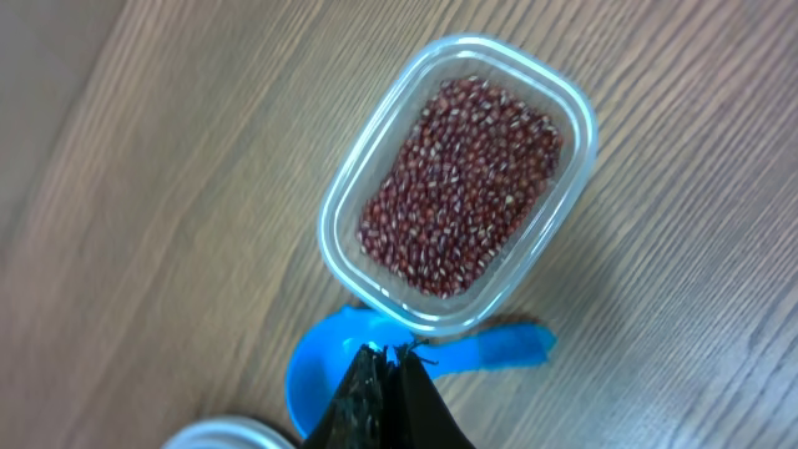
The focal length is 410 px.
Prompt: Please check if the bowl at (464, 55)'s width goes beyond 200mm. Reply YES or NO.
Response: NO

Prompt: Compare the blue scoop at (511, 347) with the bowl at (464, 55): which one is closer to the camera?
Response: bowl

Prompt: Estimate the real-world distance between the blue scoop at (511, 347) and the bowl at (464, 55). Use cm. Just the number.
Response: 19.2

